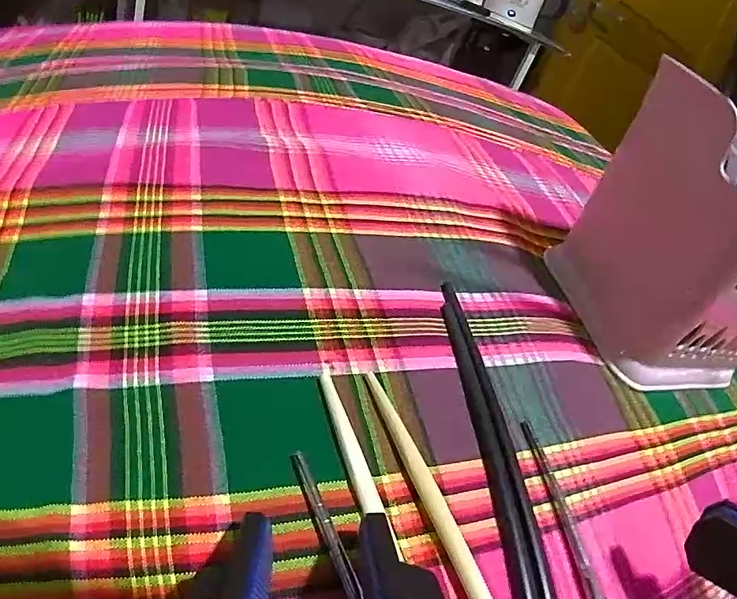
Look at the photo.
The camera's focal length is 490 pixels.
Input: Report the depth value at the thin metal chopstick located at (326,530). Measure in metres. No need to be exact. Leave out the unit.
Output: 0.12
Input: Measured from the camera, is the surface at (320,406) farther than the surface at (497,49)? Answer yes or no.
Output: No.
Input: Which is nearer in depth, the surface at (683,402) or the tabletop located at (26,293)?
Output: tabletop located at (26,293)
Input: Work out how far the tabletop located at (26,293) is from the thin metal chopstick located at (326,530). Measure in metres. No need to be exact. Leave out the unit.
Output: 0.13
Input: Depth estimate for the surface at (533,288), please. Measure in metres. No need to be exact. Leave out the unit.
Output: 0.24
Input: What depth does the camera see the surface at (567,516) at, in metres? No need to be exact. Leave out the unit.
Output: 0.15
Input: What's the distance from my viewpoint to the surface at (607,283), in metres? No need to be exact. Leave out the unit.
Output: 0.23
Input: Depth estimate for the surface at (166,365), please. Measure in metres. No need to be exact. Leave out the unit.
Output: 0.14
